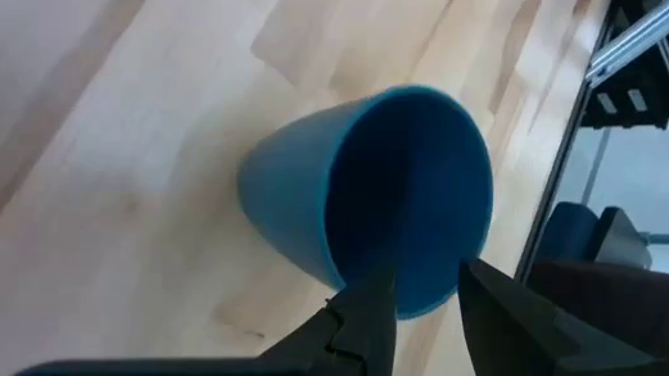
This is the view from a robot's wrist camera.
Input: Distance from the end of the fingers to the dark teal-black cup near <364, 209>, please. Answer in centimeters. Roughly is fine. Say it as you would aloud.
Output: Nine centimetres.
